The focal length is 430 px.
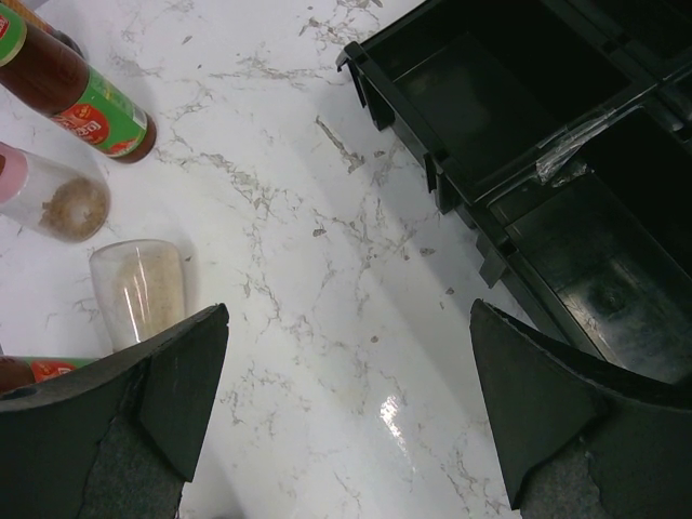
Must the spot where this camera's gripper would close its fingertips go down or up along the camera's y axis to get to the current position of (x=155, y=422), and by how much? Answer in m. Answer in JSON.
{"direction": "down", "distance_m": 0.018}

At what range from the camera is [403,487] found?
0.918 feet

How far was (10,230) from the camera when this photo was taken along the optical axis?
401 millimetres

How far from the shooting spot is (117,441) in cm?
8.1

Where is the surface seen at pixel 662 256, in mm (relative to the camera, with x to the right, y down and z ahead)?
(206, -3, 279)

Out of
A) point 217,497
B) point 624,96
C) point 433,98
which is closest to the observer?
point 624,96

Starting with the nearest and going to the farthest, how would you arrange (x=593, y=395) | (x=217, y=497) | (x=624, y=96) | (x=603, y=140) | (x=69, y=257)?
(x=593, y=395) → (x=624, y=96) → (x=603, y=140) → (x=217, y=497) → (x=69, y=257)

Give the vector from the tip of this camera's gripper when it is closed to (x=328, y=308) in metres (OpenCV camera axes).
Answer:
(-0.016, 0.017, 0.170)

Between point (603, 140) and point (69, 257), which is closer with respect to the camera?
point (603, 140)

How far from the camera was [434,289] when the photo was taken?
0.307 metres

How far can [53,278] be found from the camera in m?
0.377

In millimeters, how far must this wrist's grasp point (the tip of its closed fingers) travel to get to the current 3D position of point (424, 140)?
139

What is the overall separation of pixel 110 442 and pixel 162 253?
0.848 ft

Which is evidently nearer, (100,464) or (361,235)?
(100,464)

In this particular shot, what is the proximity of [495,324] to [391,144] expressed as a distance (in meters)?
0.246

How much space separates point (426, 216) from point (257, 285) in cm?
14.2

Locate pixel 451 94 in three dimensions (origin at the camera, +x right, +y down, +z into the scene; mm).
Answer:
(80, -134, 339)

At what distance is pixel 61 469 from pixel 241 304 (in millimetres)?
271

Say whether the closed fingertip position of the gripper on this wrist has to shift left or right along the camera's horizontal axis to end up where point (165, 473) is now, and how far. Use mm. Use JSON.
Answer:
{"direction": "left", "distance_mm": 43}

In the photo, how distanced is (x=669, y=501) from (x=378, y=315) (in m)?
0.252

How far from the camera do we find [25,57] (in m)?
0.276

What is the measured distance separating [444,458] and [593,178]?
0.724ft

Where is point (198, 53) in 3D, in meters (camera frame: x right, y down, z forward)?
(-0.149, -0.201, 0.406)

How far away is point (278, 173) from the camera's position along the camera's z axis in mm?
356

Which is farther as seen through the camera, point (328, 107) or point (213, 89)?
point (213, 89)

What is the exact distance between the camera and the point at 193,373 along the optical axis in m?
0.118

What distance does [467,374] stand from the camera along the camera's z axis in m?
0.288
